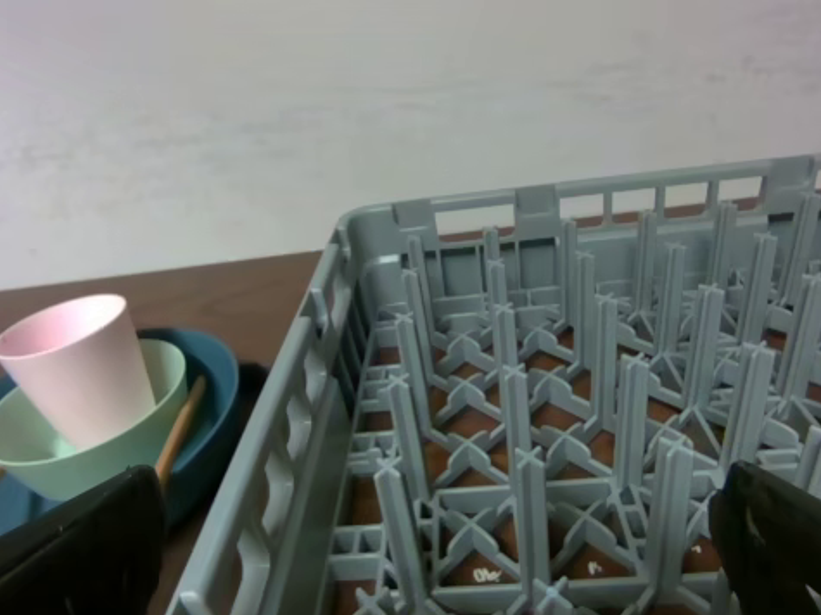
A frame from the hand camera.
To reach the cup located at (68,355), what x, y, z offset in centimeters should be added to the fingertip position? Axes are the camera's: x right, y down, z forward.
(-20.3, -0.9, 21.8)
